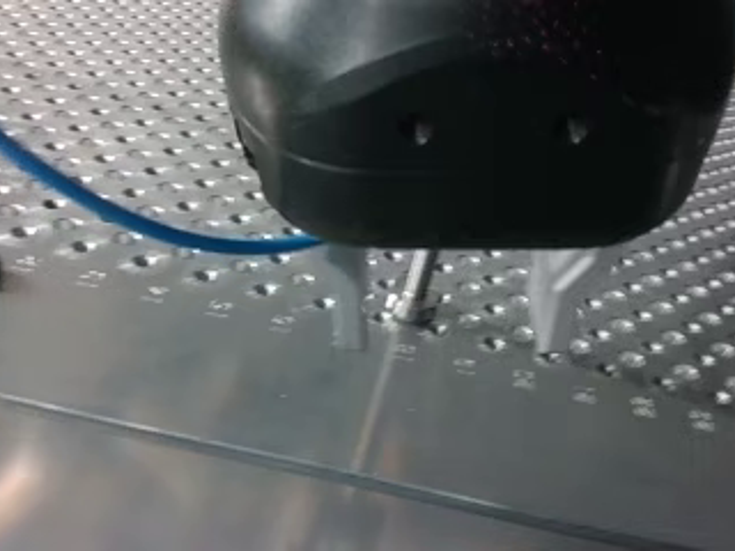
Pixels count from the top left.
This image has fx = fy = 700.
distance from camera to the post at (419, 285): 233 millimeters
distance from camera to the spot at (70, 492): 159 millimeters
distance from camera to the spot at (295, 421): 189 millimeters
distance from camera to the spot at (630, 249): 314 millimeters
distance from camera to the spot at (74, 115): 314 millimeters
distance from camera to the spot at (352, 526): 165 millimeters
